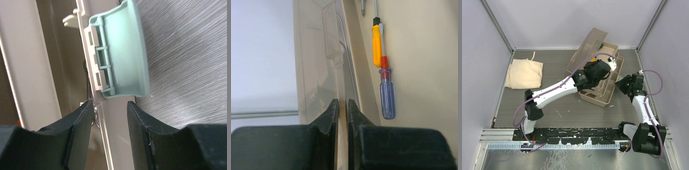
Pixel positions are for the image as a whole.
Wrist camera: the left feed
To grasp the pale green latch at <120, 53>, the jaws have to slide right.
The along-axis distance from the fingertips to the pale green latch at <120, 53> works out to 0.038 m.
